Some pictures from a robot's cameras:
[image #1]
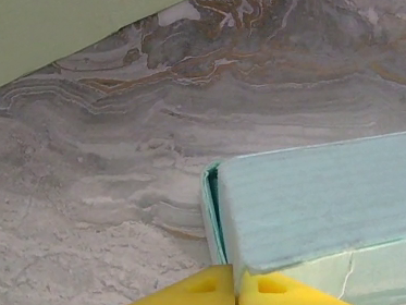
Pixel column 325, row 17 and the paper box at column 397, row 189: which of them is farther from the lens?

pixel column 325, row 17

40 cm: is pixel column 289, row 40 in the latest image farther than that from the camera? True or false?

false

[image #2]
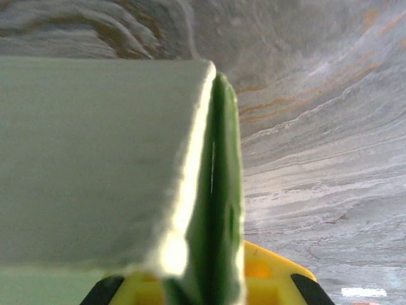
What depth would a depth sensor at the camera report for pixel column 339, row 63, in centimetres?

6.4 cm

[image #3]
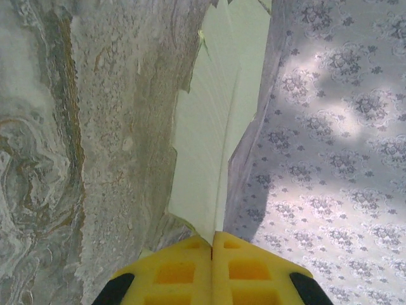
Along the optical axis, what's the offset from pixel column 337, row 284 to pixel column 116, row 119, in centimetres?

-45.2 cm

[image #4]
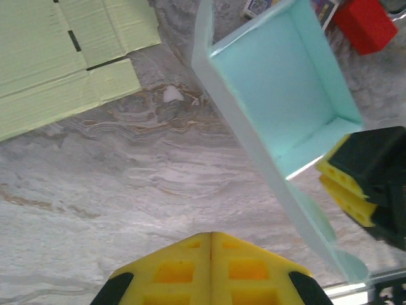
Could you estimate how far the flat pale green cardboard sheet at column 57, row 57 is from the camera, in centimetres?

24.3 cm

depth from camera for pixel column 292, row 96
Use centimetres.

29.0 cm

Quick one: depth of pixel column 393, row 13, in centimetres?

28.2 cm

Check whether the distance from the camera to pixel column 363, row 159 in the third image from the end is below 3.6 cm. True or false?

false

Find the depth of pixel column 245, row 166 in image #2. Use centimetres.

10.4 cm

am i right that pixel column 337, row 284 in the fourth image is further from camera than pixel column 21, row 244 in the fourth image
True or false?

true

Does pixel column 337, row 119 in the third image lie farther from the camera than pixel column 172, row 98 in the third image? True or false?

true

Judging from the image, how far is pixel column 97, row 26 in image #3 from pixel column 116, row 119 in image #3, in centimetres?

5.6 cm

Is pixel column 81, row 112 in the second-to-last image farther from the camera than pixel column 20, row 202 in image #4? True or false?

false

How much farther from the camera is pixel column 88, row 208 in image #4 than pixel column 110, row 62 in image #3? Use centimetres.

14.5 cm

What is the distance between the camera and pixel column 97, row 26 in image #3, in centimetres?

12.6 cm

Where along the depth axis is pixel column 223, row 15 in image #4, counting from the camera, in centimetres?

26.5 cm

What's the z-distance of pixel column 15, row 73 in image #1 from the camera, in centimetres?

21.2 cm

